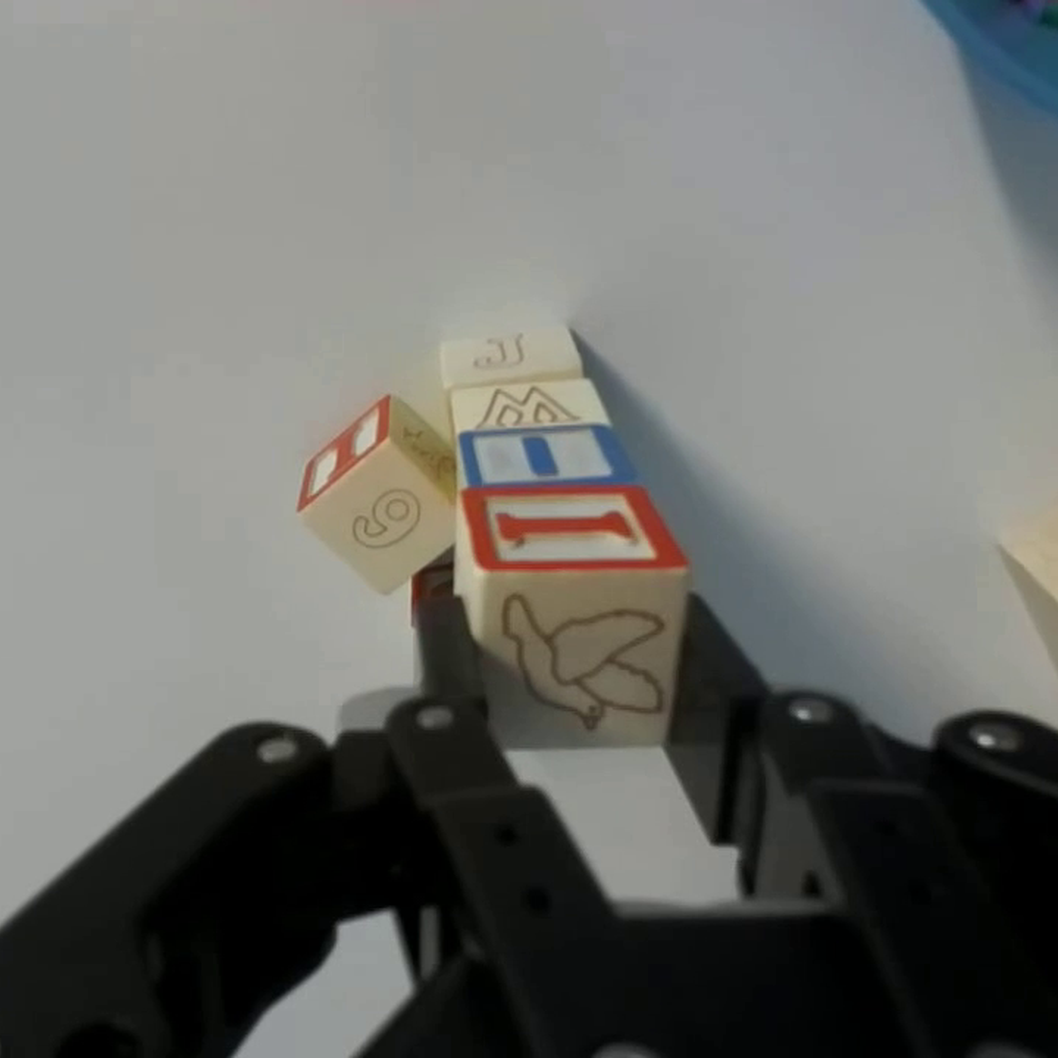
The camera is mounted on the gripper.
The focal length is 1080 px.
Operator: how wide the block located at (572, 575) is?
A: 3 cm B: 2 cm
Robot: A
Operator: Who's farther from the camera here, the small pale wooden cube located at (532, 354) or the block located at (572, 575)?
A: the block B: the small pale wooden cube
Robot: B
Operator: how far between the block located at (572, 575) and the small pale wooden cube located at (532, 354)
A: 4 cm B: 6 cm C: 10 cm
Robot: C
